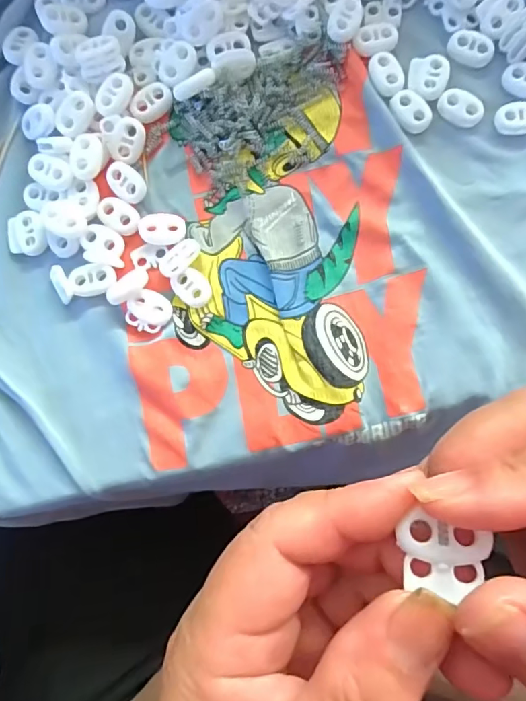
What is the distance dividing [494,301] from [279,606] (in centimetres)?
17.3

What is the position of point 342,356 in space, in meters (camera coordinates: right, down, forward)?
(0.037, 0.003, 0.228)

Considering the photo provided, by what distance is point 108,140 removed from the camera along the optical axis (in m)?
0.239

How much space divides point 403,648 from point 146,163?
0.230 meters

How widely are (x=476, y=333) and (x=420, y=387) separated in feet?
0.119

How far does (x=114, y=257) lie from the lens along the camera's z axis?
0.238m

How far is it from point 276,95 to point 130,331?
0.137 meters

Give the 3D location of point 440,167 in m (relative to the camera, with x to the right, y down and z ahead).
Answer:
(0.087, -0.089, 0.237)

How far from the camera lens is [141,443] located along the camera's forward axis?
23.1 centimetres

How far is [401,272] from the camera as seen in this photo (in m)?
0.233

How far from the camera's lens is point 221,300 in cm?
23.5

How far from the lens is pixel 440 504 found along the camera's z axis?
0.112 meters

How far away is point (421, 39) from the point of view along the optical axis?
0.245 meters

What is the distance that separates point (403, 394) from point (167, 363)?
11.1 cm

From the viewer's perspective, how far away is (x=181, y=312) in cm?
23.6

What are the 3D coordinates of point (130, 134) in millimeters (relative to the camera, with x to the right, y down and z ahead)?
(-65, -106, 241)

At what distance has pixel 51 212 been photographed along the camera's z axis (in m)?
0.233

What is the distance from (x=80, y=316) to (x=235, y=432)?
0.309 ft
